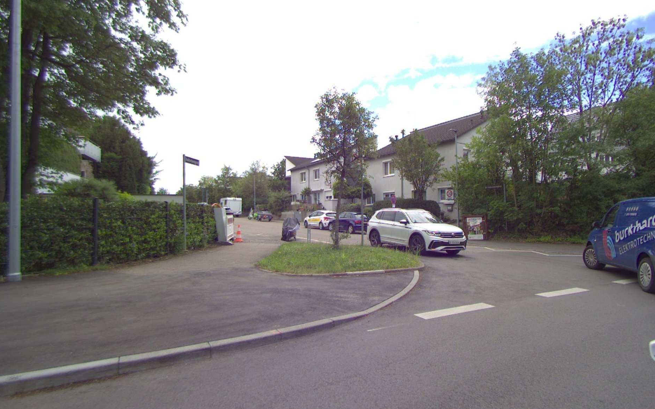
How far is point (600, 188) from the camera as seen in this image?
1705 centimetres

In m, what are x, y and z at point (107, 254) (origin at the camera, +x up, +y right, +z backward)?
(-1.10, -5.04, -7.98)

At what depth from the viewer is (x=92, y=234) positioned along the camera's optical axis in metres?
7.41

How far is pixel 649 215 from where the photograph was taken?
6.75 meters

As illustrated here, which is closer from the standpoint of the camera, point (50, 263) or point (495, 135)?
point (50, 263)

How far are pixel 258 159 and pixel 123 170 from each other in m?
22.8

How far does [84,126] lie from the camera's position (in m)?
13.1

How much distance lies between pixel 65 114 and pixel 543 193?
21.8m

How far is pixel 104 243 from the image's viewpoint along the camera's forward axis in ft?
25.7

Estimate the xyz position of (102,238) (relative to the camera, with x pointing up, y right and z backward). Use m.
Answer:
(-0.75, -5.13, -7.92)

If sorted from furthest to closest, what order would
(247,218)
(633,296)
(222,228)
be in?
(247,218) → (222,228) → (633,296)

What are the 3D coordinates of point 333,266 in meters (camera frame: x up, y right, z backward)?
(-1.33, 0.14, -7.75)

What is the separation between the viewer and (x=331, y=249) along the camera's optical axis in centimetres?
1043

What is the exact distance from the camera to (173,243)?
410 inches

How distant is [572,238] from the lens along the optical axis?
17.1 metres

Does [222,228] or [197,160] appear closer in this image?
[197,160]

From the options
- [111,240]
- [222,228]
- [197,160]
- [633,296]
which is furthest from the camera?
[222,228]

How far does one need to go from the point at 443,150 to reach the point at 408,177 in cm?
398

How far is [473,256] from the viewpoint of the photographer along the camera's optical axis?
1156 cm

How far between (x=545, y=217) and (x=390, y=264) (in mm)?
14066

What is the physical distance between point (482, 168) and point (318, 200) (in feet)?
67.3

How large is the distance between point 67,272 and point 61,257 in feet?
1.66

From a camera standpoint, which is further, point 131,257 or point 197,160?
point 197,160
